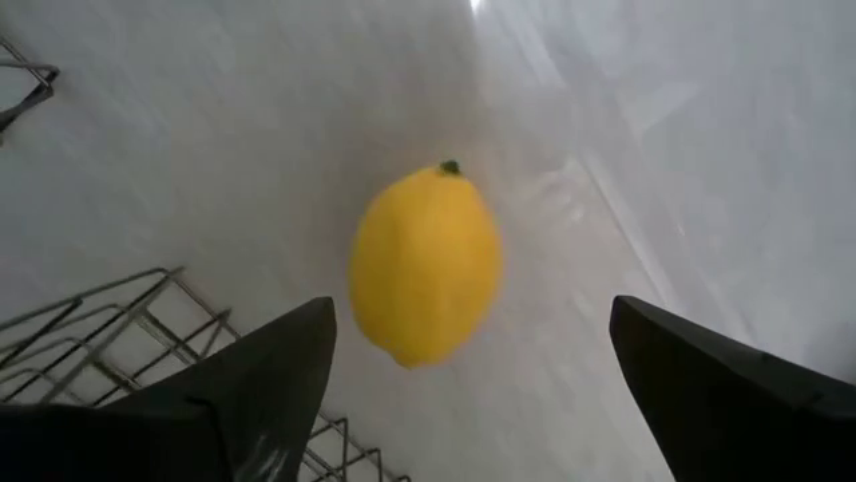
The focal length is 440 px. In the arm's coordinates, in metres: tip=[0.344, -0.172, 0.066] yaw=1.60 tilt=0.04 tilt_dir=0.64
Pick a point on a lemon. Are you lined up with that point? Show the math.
Lemon: pixel (425, 263)
Going straight down, the gripper lands at: (471, 293)
Error right in the image ≈ -0.013 m
Error up in the image ≈ 0.010 m
Image right, in the arm's axes = (cos(yaw), sin(yaw)) = (cos(1.60), sin(1.60)) = (-0.029, 1.000)
Image up, in the arm's axes = (-sin(yaw), cos(yaw)) = (-1.000, -0.029)
Move = error right × image right + error up × image up = -0.013 × (-0.029, 1.000) + 0.010 × (-1.000, -0.029) = (-0.010, -0.013) m
Goal = tip + move = (0.344, -0.172) + (-0.010, -0.013) = (0.334, -0.185) m
Length of the move = √((-0.010)² + (-0.013)²) = 0.016 m
Lined up (within 0.02 m)? 0.016 < 0.02, so yes
